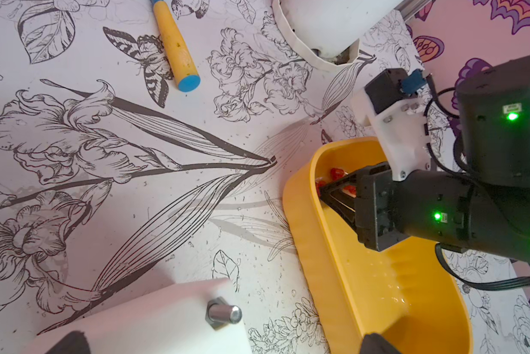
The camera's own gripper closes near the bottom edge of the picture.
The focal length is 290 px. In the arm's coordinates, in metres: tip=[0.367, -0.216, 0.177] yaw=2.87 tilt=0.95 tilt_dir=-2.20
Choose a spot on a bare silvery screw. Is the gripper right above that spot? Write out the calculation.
Bare silvery screw: pixel (224, 313)
Where the gripper would land: (176, 338)
Offset right in the image: about 0.022 m
Offset up in the image: about 0.010 m
Image right, in the arm's axes = (cos(yaw), sin(yaw)) = (cos(2.87), sin(2.87)) = (-0.963, 0.268)
Image up, in the arm's axes = (-sin(yaw), cos(yaw)) = (-0.268, -0.963)
Move = offset right * image right + offset up * image up = 0.022 * (-0.963, 0.268) + 0.010 * (-0.268, -0.963) = (-0.024, -0.004) m
Goal = tip + move = (0.367, -0.216) + (-0.024, -0.004) = (0.343, -0.220) m
Distance to move = sqrt((-0.024)^2 + (-0.004)^2) = 0.024 m
Lined up (within 0.02 m)? 0.024 >= 0.02, so no
